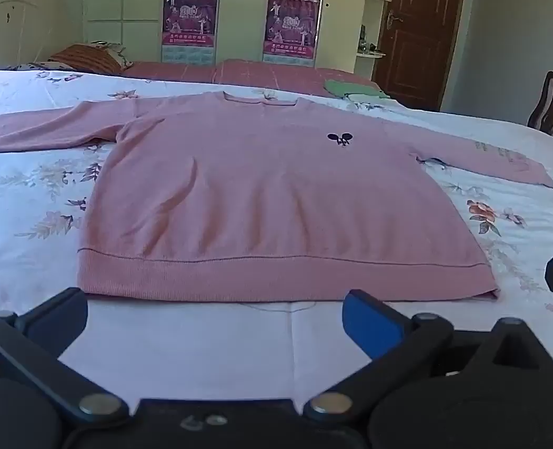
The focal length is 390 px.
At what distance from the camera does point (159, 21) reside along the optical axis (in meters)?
2.303

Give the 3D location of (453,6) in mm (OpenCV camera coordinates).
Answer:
(1665, -1876, 2851)

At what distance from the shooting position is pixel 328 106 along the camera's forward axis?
0.761 m

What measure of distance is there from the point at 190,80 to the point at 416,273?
1727 mm

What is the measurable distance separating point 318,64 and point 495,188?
237.6 centimetres

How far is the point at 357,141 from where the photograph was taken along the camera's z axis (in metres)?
0.628

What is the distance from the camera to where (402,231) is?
0.416 meters

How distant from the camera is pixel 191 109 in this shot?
2.162 feet

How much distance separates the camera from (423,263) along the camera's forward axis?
375mm

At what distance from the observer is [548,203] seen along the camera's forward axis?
54.7 cm

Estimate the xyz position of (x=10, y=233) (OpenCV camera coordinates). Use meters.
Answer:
(-0.269, 0.013, 0.333)

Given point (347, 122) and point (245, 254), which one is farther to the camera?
point (347, 122)

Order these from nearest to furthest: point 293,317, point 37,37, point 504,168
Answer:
point 293,317
point 504,168
point 37,37

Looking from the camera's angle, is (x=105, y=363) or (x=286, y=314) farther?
(x=286, y=314)

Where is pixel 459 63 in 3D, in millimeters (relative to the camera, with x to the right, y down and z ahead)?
(1763, -1439, 3157)

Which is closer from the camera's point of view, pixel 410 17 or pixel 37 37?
pixel 37 37

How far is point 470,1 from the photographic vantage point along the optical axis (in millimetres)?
2808

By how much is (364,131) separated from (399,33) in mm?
2856

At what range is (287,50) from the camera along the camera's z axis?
2.570 meters

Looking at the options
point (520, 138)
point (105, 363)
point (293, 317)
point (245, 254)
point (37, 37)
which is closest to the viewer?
point (105, 363)

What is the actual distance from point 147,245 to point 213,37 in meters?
2.478

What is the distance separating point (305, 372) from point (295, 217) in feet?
0.592

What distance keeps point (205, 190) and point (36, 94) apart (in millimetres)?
488
